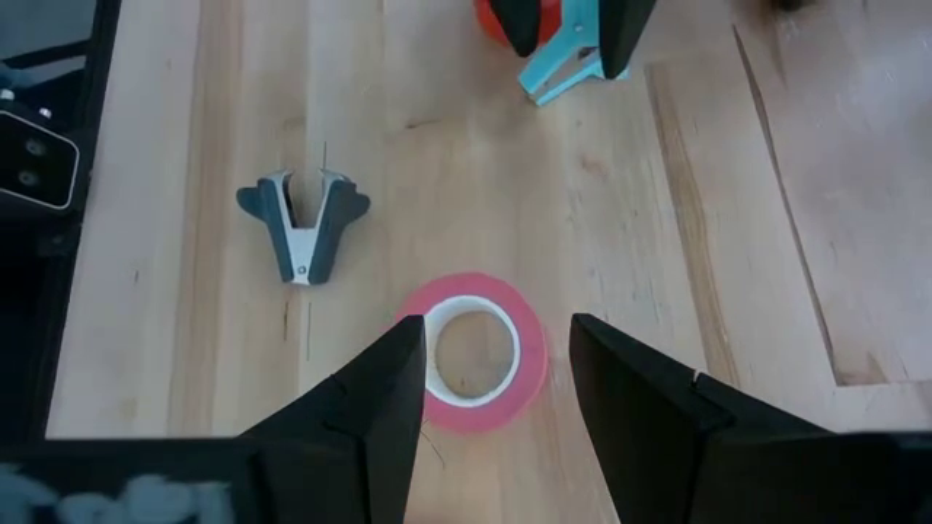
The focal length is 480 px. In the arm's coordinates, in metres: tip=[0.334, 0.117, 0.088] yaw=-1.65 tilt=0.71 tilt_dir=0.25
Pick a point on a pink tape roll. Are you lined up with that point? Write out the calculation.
Pink tape roll: pixel (469, 350)
Spot straight below the gripper: (545, 368)
Gap right in the picture ~ -0.034 m
Gap up in the picture ~ 0.010 m
Picture right, in the arm's axes = (cos(yaw), sin(yaw)) = (cos(-1.65), sin(-1.65)) = (-0.079, -0.997)
Picture up, in the arm's axes = (-sin(yaw), cos(yaw)) = (0.997, -0.079)
Move = gap right * picture right + gap up * picture up = -0.034 * (-0.079, -0.997) + 0.010 * (0.997, -0.079) = (0.013, 0.033) m
Target = tip + move = (0.334, 0.117) + (0.013, 0.033) = (0.347, 0.150) m
Distance to move = sqrt(0.013**2 + 0.033**2) = 0.035 m
Lined up (within 0.02 m)? 0.035 >= 0.02, so no
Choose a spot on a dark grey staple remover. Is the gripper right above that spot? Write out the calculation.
Dark grey staple remover: pixel (302, 255)
Spot straight below the gripper: (545, 368)
Gap right in the picture ~ -0.110 m
Gap up in the picture ~ 0.053 m
Picture right, in the arm's axes = (cos(yaw), sin(yaw)) = (cos(-1.65), sin(-1.65)) = (-0.079, -0.997)
Picture up, in the arm's axes = (-sin(yaw), cos(yaw)) = (0.997, -0.079)
Move = gap right * picture right + gap up * picture up = -0.110 * (-0.079, -0.997) + 0.053 * (0.997, -0.079) = (0.062, 0.105) m
Target = tip + move = (0.334, 0.117) + (0.062, 0.105) = (0.396, 0.222) m
Distance to move = sqrt(0.062**2 + 0.105**2) = 0.122 m
Lined up (within 0.02 m)? 0.122 >= 0.02, so no
